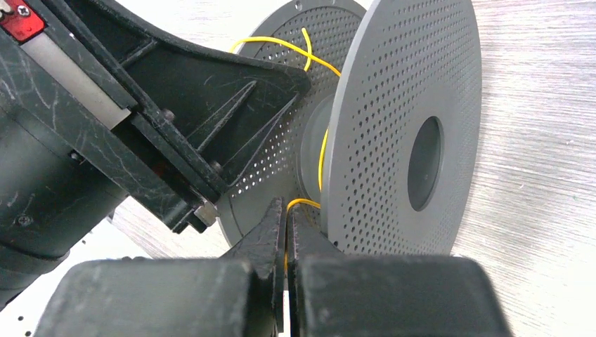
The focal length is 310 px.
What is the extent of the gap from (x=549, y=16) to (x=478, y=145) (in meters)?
0.122

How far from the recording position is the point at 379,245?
0.136m

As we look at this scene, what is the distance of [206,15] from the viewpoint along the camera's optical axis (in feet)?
1.711

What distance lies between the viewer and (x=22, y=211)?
8.8cm

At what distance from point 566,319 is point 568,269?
37 mm

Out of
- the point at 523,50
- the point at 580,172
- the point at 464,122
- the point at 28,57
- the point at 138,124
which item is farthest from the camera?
the point at 523,50

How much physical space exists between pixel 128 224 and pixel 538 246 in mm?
612

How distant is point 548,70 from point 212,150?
0.290 m

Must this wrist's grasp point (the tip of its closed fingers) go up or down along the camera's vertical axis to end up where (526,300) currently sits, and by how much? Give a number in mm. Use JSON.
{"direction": "down", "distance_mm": 86}

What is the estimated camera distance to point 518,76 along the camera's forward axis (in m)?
0.266

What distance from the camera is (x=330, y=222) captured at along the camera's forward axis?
0.104m

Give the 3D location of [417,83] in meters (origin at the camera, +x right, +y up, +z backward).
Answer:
(0.057, 0.041, -0.141)

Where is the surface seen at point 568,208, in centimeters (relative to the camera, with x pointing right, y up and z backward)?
(21.6, -2.8, -23.7)

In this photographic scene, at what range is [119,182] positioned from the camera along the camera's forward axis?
93mm

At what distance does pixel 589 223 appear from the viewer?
0.230 m

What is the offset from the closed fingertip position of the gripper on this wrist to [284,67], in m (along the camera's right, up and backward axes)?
(-0.002, 0.070, -0.002)

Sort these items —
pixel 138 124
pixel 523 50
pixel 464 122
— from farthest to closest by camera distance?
pixel 523 50 → pixel 464 122 → pixel 138 124

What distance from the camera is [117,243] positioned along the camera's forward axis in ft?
1.904

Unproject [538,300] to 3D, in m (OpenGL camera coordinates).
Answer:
(0.196, -0.103, -0.240)

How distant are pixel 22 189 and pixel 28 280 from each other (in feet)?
0.123

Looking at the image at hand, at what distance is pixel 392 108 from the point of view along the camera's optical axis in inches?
4.93

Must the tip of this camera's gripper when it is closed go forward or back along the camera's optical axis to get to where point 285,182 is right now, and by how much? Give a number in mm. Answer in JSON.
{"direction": "forward", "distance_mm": 27}

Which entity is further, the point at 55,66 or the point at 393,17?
the point at 393,17

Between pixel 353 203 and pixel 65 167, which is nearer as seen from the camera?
pixel 65 167

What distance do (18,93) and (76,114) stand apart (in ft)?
0.041

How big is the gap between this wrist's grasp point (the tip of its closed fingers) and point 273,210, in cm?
2.2
